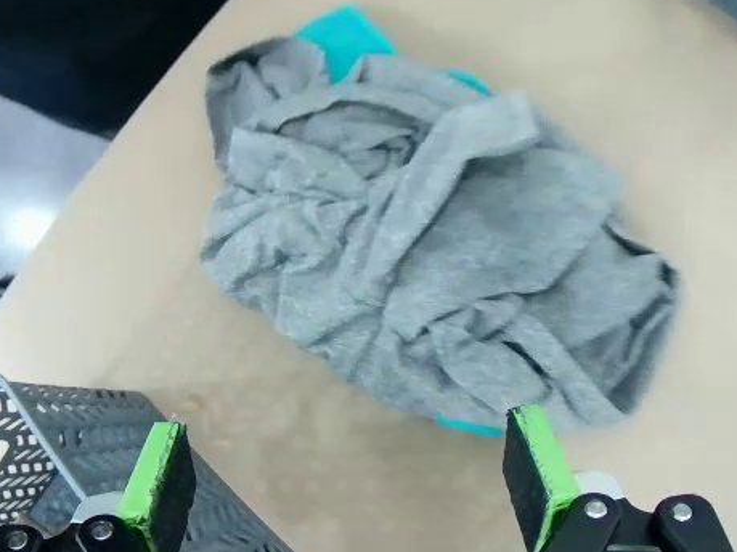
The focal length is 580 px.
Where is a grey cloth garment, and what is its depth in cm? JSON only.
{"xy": [419, 231], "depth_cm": 25.0}
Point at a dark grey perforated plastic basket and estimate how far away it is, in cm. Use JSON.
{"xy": [73, 440], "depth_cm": 26.5}
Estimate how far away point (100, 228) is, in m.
0.410
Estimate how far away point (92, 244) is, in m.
0.410
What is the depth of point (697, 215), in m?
0.281
